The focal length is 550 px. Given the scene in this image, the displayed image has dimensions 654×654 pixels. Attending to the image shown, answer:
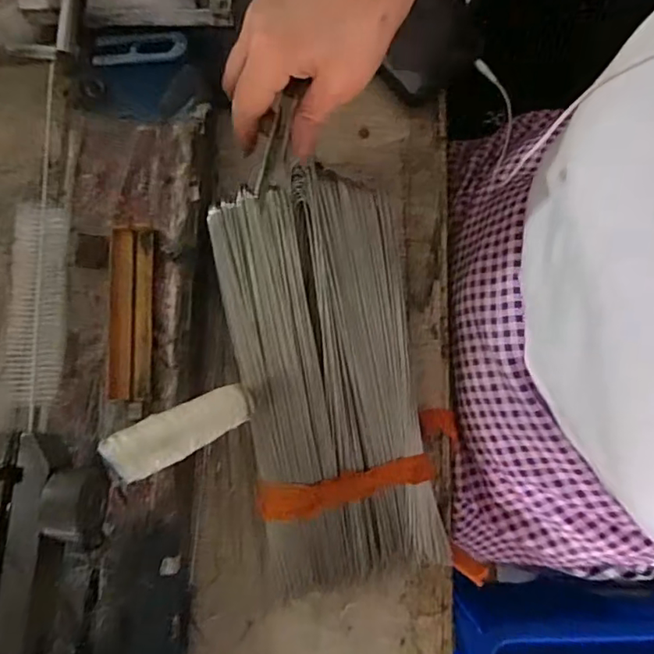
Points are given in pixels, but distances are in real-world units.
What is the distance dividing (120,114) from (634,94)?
0.34 metres

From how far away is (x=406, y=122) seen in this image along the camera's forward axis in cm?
44.3

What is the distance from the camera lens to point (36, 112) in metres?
0.45

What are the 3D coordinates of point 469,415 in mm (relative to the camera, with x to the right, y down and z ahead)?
(103, 64, 400)

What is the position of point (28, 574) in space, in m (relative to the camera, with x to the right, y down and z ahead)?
(-0.135, 0.112, 0.250)

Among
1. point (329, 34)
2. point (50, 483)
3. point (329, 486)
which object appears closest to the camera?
point (50, 483)

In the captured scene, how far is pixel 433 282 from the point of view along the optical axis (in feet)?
1.39

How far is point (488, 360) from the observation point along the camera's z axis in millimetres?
378

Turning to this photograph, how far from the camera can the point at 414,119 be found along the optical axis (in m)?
0.44

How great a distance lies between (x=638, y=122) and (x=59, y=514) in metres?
0.30

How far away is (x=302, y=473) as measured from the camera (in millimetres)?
352

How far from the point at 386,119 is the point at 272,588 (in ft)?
1.19

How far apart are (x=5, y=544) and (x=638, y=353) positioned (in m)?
0.29

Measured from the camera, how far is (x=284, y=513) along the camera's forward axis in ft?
1.16

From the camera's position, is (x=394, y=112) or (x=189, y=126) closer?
(x=189, y=126)

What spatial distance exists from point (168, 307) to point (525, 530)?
0.30 meters

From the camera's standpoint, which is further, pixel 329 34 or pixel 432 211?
pixel 432 211

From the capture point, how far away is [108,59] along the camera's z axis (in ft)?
1.34

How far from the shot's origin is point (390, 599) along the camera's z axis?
1.254ft

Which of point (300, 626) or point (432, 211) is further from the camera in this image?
point (432, 211)

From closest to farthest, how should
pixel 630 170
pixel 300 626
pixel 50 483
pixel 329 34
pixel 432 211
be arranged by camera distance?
pixel 630 170 < pixel 50 483 < pixel 329 34 < pixel 300 626 < pixel 432 211

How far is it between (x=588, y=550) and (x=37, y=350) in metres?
0.40

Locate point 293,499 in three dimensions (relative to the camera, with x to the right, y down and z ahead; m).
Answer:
(-0.021, 0.110, 0.351)
